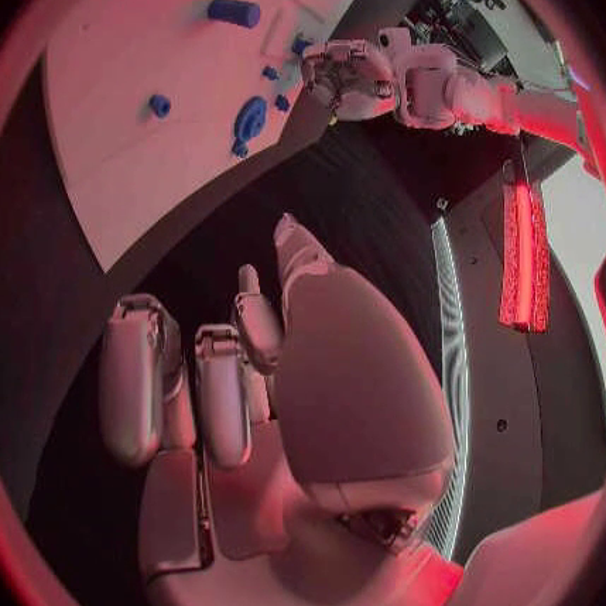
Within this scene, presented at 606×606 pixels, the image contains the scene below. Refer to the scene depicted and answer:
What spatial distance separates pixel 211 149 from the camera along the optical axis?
205 mm

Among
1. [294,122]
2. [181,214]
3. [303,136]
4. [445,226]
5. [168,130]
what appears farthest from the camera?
[445,226]

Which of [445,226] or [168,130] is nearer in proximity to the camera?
[168,130]

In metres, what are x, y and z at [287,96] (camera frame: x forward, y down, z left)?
(0.267, -0.299, 0.027)

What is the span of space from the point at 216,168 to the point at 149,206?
0.124 metres

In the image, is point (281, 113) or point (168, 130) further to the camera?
point (281, 113)

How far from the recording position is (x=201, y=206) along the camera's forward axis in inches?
11.37

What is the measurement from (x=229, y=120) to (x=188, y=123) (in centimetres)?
7.4

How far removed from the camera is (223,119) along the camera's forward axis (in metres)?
0.185

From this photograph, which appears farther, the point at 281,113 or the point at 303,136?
the point at 303,136

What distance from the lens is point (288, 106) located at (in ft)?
0.852

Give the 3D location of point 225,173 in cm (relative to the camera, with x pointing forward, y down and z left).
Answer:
(28.8, -18.3, 13.5)

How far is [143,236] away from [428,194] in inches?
124.29

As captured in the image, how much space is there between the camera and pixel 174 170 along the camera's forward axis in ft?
0.555

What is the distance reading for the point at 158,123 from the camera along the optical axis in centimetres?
10.7

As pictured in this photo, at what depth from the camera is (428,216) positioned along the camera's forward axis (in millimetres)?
2395

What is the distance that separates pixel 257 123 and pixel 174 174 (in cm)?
13.6

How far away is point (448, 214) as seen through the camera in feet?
7.281

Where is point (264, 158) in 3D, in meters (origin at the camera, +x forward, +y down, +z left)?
(0.400, -0.275, 0.090)

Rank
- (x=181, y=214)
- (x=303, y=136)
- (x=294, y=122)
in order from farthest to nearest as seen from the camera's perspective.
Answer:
1. (x=303, y=136)
2. (x=294, y=122)
3. (x=181, y=214)

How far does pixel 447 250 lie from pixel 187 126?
2.567 meters

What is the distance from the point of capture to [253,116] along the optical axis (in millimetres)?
214

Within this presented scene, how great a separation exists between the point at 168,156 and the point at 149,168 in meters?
0.026
